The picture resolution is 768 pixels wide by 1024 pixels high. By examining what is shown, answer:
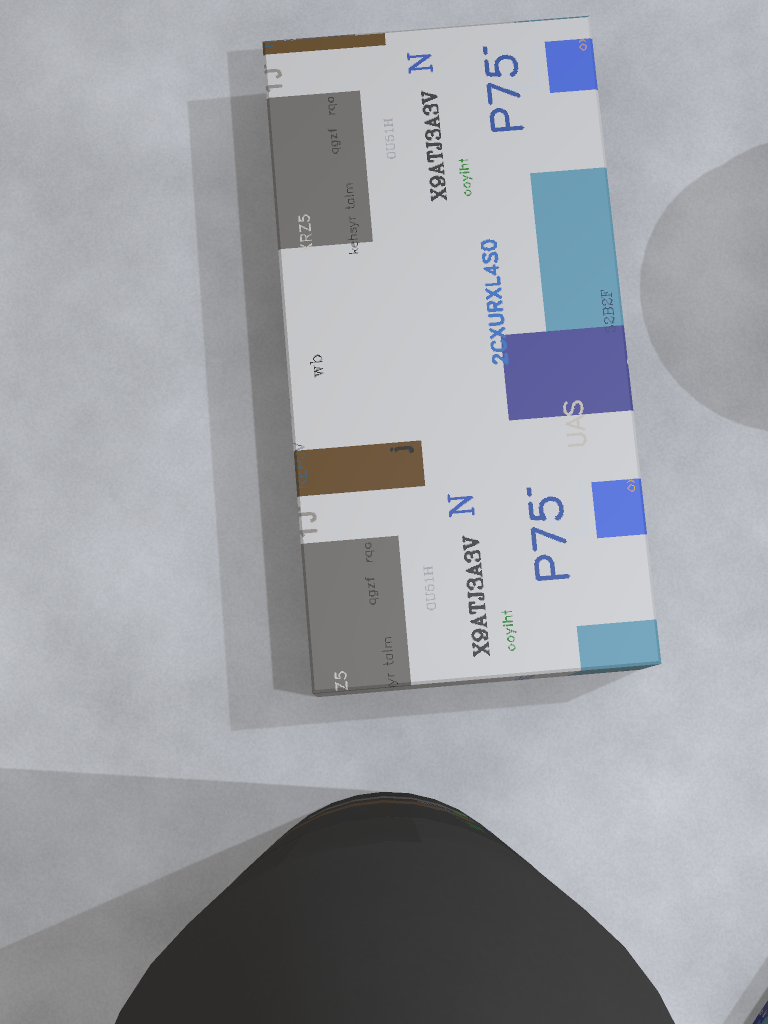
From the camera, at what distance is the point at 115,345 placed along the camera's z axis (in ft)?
1.54

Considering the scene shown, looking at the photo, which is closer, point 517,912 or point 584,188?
point 517,912

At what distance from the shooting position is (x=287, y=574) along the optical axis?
46.0 centimetres

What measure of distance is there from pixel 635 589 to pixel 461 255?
10.6 centimetres

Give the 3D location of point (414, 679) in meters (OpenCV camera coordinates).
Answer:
(0.008, 0.046, 0.419)

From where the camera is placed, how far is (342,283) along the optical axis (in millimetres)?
435

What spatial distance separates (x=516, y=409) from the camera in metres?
0.43

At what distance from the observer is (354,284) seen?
435mm

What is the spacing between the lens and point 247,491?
0.46 m

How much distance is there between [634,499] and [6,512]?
0.19 metres

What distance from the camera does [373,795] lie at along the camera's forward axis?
428 millimetres

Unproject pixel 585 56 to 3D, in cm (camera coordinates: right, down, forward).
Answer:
(5.9, -13.2, 44.6)

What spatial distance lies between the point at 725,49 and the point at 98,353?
0.718 feet

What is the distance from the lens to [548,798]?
0.45 meters

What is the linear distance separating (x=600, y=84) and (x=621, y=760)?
210 mm

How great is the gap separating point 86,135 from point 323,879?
32.7cm

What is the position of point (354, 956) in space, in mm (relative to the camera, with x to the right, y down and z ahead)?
(-4, 57, 196)

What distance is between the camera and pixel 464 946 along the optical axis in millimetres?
199

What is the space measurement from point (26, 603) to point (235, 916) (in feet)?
0.86

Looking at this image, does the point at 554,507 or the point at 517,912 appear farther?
the point at 554,507

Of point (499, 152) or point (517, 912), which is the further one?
point (499, 152)
